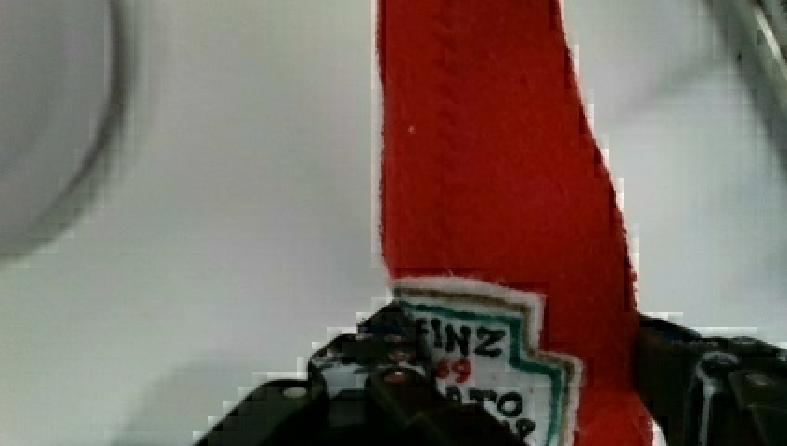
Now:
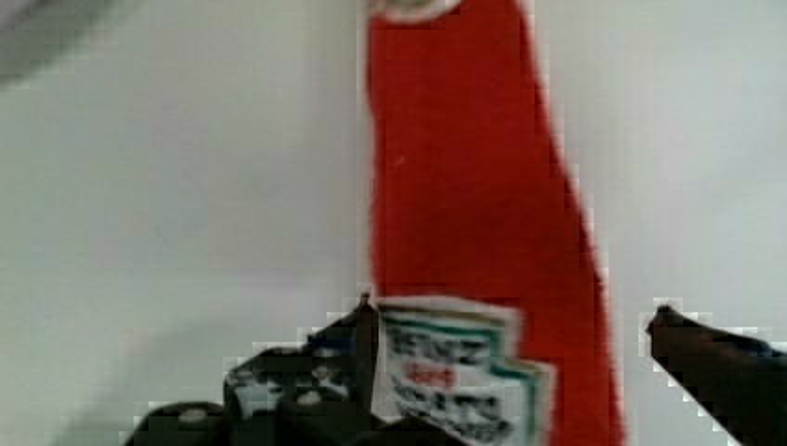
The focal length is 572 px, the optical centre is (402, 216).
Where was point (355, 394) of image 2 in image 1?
on the gripper
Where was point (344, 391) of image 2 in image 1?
on the gripper
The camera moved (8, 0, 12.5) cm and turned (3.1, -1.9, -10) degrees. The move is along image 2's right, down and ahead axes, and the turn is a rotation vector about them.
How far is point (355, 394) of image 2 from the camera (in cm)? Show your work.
Match in image 1: it moves with the camera, so can't triangulate
Depth by eye: about 11.1 cm
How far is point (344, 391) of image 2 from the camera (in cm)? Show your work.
Match in image 1: it moves with the camera, so can't triangulate
Depth by eye: about 10.7 cm
